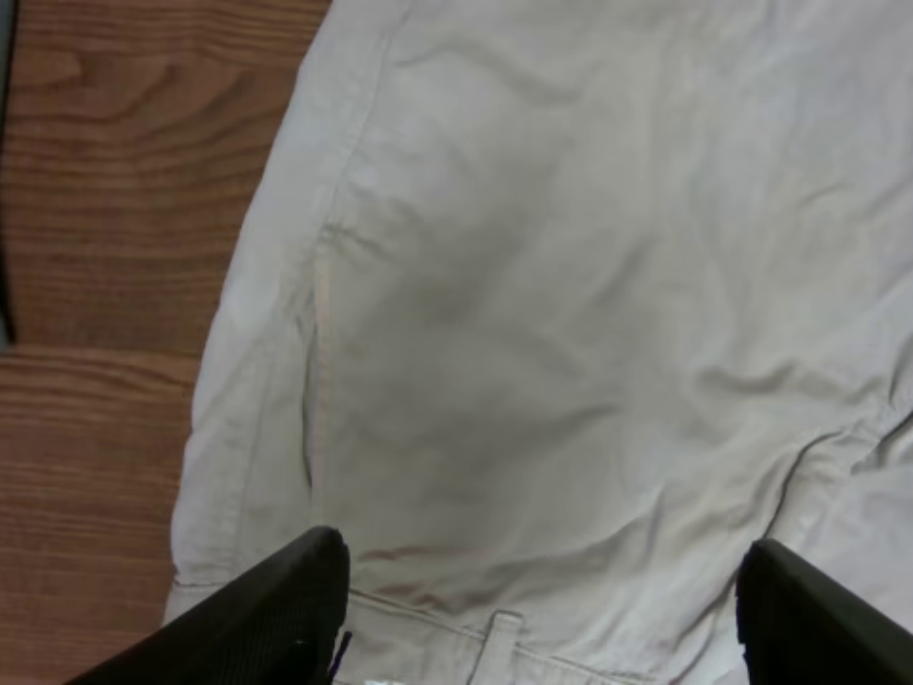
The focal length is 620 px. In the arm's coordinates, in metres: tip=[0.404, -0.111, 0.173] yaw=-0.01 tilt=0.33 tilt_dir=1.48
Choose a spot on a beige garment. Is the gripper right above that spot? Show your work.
Beige garment: pixel (645, 231)
Where the gripper would land: (535, 369)
Gap right in the picture ≈ 0.047 m
Gap up in the picture ≈ 0.060 m
Picture right, in the arm's axes = (cos(yaw), sin(yaw)) = (cos(-0.01), sin(-0.01)) = (1.000, -0.010)
Picture up, in the arm's axes = (-sin(yaw), cos(yaw)) = (0.010, 1.000)
Move = gap right × picture right + gap up × picture up = 0.047 × (1.000, -0.010) + 0.060 × (0.010, 1.000) = (0.048, 0.060) m
New position = tip + move = (0.404, -0.111) + (0.048, 0.060) = (0.452, -0.051) m
Distance to move = √(0.048² + 0.060²) = 0.077 m
Lined up (within 0.02 m)? 0.077 ≥ 0.02, so no
